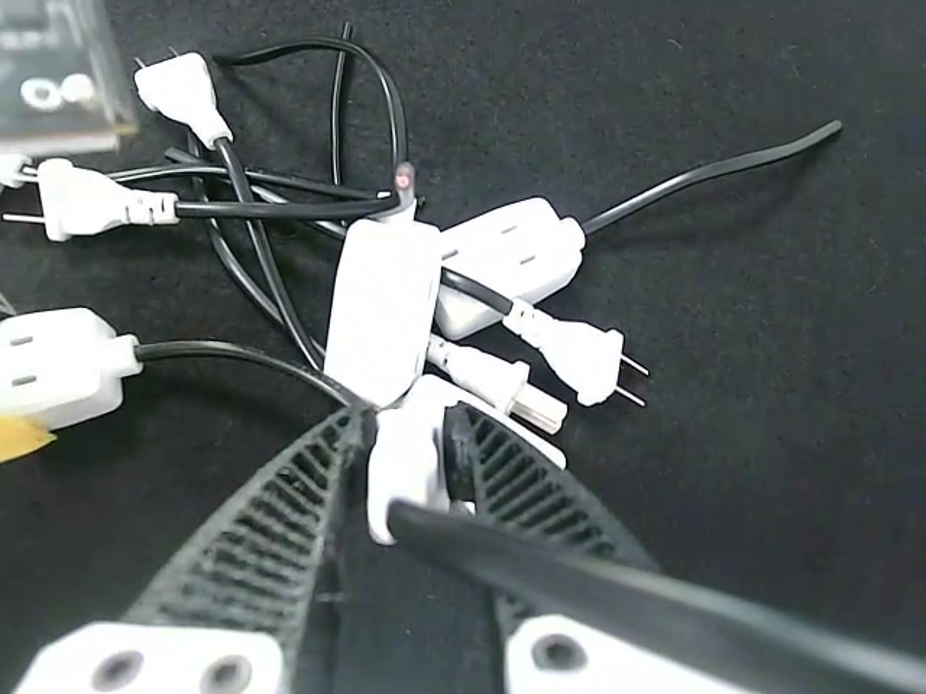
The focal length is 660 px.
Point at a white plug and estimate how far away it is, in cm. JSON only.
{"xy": [65, 362], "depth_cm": 17.7}
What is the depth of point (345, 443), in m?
0.118
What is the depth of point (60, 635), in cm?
17.3
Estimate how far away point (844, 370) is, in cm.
21.8
